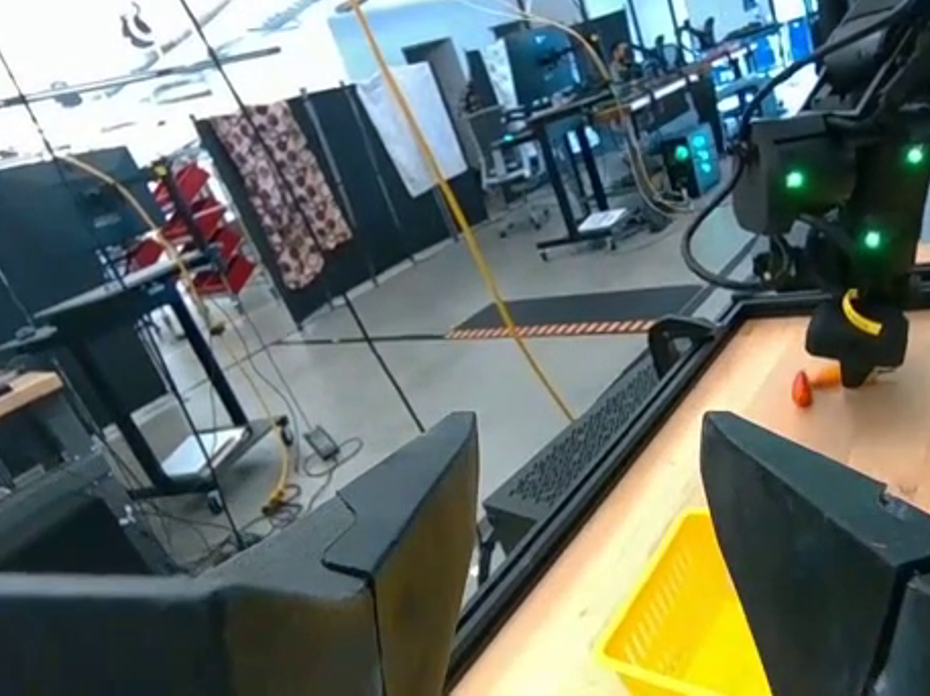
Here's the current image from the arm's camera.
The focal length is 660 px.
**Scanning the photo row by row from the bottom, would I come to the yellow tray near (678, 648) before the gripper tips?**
yes

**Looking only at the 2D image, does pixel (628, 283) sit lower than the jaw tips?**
no

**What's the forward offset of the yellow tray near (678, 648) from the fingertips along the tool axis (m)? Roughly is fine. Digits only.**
0.17

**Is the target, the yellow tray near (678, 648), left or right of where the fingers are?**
right

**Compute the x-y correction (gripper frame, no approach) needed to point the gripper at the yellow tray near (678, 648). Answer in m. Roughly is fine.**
right by 0.06 / down by 0.21

